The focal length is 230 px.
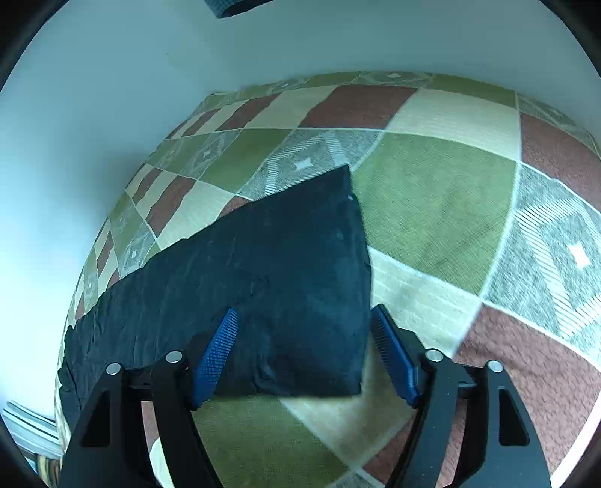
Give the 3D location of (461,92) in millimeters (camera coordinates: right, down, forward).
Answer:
(160, -163, 153)

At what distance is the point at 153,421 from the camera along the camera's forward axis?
0.437ft

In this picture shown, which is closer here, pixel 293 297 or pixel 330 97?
pixel 293 297

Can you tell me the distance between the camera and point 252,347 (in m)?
0.121

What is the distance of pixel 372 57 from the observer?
22.6 centimetres

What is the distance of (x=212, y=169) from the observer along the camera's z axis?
27.6 centimetres

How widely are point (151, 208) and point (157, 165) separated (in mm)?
195

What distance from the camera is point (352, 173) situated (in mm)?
158

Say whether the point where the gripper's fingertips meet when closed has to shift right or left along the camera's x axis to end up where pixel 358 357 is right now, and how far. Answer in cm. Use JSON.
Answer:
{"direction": "right", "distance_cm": 2.5}

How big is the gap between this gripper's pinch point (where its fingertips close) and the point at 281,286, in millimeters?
22

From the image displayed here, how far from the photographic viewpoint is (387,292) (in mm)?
111

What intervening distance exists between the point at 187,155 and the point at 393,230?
39.3cm

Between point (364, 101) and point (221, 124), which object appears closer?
point (364, 101)

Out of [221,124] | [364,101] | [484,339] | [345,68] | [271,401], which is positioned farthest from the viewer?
[221,124]

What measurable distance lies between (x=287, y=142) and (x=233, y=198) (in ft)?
0.264

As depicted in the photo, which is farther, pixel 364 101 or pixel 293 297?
pixel 364 101

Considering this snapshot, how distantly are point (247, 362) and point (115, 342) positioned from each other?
0.613 feet

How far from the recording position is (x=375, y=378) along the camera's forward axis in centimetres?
9.4

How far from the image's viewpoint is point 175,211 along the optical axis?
27.3 centimetres

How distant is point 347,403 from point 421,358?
47 mm

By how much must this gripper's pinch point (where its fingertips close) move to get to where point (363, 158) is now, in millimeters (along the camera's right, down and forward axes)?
(43, -107, 32)

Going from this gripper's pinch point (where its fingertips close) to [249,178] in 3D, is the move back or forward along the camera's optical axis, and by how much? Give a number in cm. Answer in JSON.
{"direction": "forward", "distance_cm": 9.2}

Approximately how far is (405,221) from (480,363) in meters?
0.087

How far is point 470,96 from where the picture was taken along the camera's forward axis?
144 millimetres

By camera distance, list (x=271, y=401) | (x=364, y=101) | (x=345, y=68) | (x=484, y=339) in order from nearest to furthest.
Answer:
(x=484, y=339) < (x=271, y=401) < (x=364, y=101) < (x=345, y=68)

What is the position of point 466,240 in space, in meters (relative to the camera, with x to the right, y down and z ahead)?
(0.085, -0.006, 0.100)

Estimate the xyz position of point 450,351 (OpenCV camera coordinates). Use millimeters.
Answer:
(66, 45, 83)
